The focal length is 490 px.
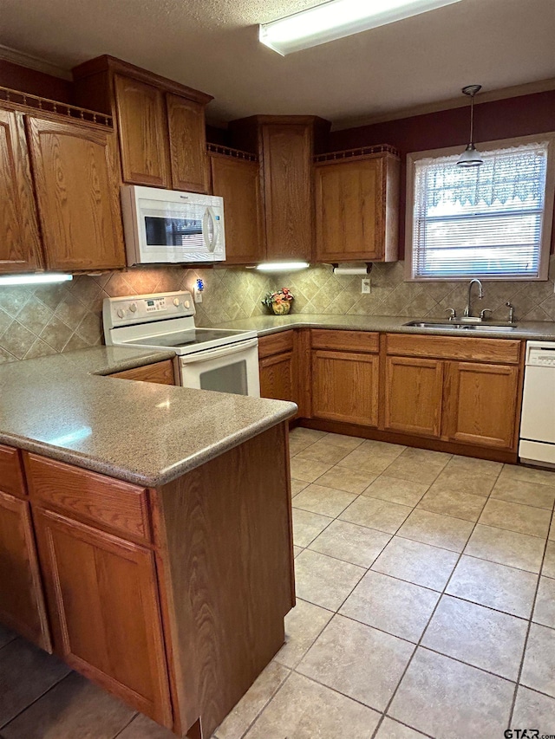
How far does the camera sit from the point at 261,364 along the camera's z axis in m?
3.45

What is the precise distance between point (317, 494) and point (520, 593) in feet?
3.89

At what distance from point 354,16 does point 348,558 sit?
2.40m

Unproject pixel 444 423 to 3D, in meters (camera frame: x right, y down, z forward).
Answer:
(1.14, 0.37, 3.33)

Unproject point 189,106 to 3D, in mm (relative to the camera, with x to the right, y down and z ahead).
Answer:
(-546, -1629, 3012)

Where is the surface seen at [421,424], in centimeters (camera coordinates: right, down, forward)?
(101, 38, 342)

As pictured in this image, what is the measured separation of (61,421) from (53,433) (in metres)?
0.12

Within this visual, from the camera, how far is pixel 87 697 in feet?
5.21

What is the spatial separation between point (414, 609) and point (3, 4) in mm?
2930

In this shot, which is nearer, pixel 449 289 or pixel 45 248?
pixel 45 248

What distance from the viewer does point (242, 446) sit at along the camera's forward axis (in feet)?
4.70

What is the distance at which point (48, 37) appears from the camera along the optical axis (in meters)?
2.25

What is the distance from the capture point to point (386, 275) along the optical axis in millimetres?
3938

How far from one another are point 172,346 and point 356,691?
6.37ft

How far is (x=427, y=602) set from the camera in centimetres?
195

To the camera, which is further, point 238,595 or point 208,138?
point 208,138

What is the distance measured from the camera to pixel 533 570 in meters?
2.12

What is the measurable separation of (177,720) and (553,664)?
48.6 inches

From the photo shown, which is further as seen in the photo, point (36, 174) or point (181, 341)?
point (181, 341)

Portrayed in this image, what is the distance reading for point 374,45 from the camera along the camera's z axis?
246cm

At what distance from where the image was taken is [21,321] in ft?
8.48

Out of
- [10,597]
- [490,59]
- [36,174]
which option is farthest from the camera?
[490,59]

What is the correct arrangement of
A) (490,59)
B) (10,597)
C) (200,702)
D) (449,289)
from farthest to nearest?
(449,289)
(490,59)
(10,597)
(200,702)
